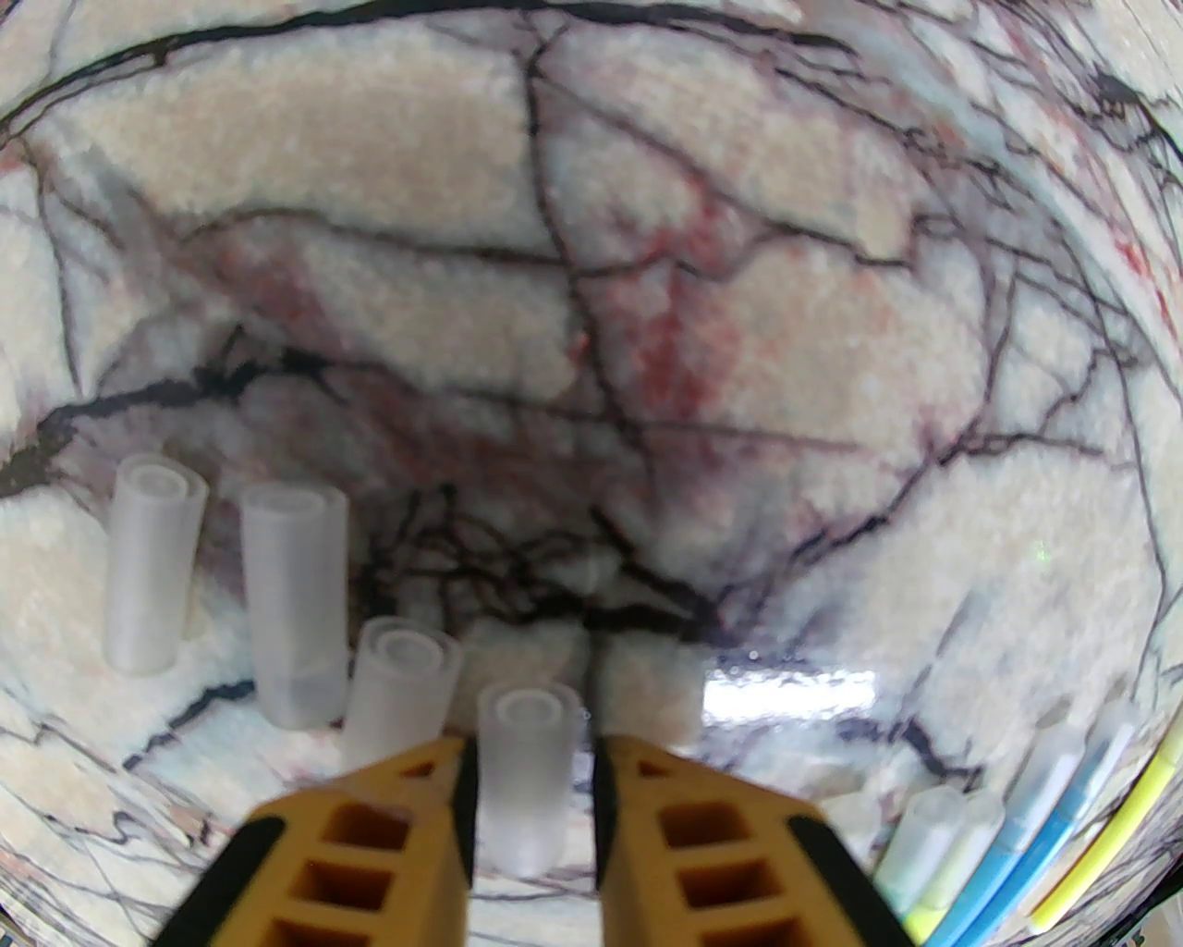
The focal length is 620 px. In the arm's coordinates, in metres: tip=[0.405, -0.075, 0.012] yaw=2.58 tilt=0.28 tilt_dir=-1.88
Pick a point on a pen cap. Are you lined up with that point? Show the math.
Pen cap: pixel (527, 786)
Where the gripper would land: (504, 739)
Offset right in the picture ≈ 0.003 m
Offset up in the picture ≈ -0.007 m
Picture right, in the arm's axes = (cos(yaw), sin(yaw)) = (cos(2.58), sin(2.58)) = (-0.846, 0.533)
Picture up, in the arm's axes = (-sin(yaw), cos(yaw)) = (-0.533, -0.846)
Move = offset right · picture right + offset up · picture up = 0.003 · (-0.846, 0.533) + (-0.007) · (-0.533, -0.846) = (0.001, 0.008) m
Target = tip + move = (0.405, -0.075) + (0.001, 0.008) = (0.406, -0.067) m
Distance to move = √(0.001² + 0.008²) = 0.008 m
Lined up (within 0.02 m)? 0.008 < 0.02, so yes
